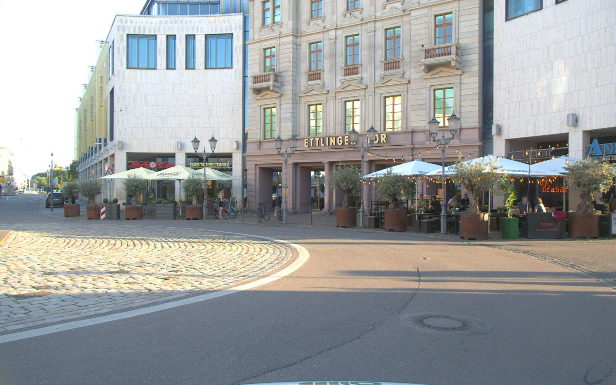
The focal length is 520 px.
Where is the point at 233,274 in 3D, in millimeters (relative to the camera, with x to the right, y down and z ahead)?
(-1408, 1436, 9149)

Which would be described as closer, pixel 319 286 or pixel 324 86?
pixel 319 286

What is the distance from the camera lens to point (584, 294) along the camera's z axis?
8070 mm

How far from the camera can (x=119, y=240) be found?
593 inches

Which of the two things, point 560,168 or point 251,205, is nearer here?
point 560,168

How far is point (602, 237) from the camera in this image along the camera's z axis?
1759 centimetres

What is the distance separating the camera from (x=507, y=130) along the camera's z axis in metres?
27.6

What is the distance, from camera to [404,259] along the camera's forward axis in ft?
38.0

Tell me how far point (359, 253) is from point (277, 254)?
2019 mm

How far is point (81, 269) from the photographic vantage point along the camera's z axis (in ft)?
30.5

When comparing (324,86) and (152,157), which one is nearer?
(324,86)

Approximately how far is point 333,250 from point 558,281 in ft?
18.4

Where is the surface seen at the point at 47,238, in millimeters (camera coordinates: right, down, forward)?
(-7749, 1362, 15090)

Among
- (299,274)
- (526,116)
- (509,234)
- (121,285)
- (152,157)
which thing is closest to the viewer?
(121,285)

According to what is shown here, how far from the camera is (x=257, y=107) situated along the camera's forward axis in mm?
37281

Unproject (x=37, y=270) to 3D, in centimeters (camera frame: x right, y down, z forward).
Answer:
(-478, 135, 900)

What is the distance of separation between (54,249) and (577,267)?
1179cm

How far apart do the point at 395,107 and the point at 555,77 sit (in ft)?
32.9

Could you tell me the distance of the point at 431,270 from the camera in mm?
10210

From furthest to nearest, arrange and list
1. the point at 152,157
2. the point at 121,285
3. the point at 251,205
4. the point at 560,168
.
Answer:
the point at 152,157, the point at 251,205, the point at 560,168, the point at 121,285

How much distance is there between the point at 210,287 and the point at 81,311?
6.77ft

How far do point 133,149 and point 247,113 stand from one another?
9.16 meters

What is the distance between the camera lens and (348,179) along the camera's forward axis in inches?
960
